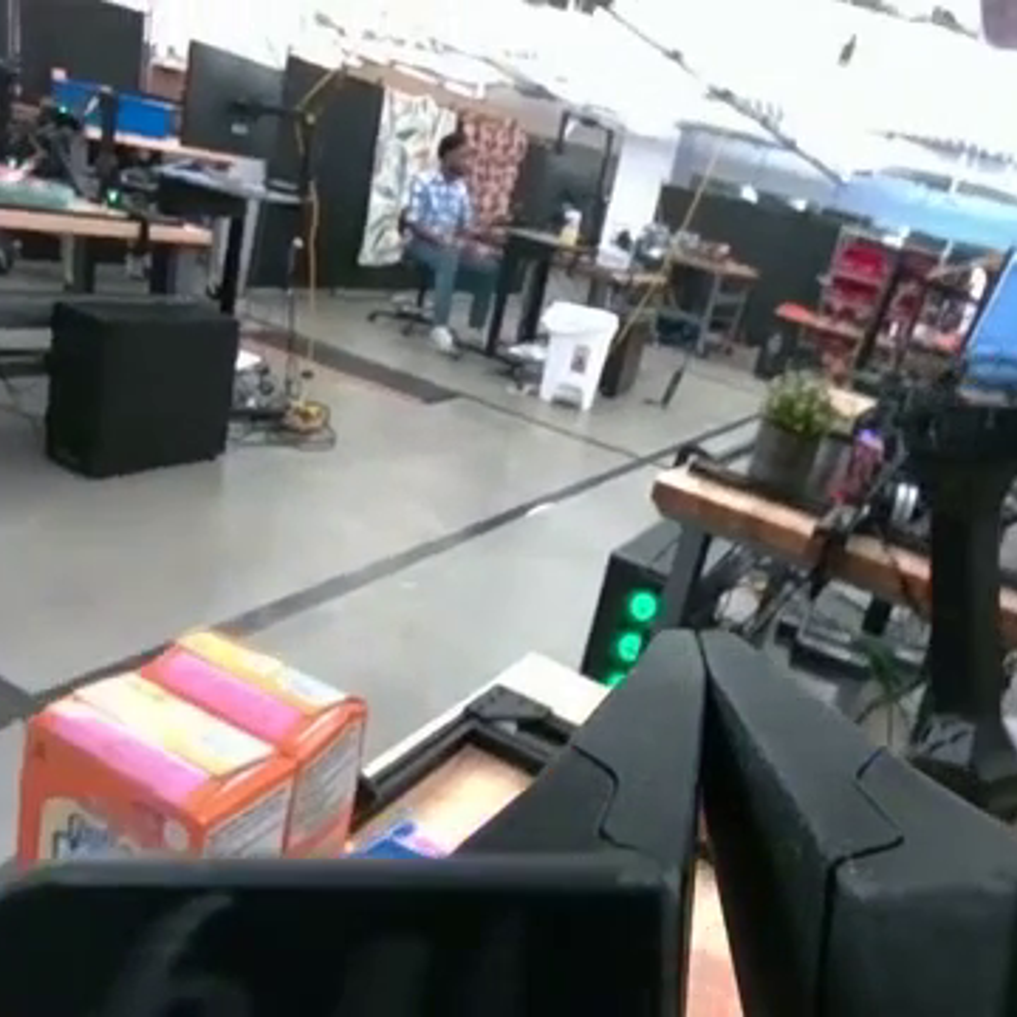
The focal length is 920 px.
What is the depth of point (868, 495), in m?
1.858
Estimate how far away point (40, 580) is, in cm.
249.0
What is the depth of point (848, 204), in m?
5.098
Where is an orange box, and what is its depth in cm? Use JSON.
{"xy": [148, 778], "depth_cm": 26.9}
